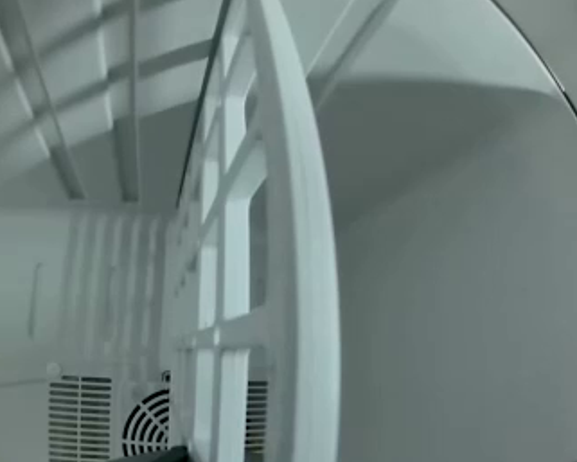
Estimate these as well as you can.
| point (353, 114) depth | 14 cm |
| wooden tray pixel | wooden tray not visible |
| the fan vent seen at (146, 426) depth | 13 cm |
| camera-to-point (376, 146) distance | 17 cm |
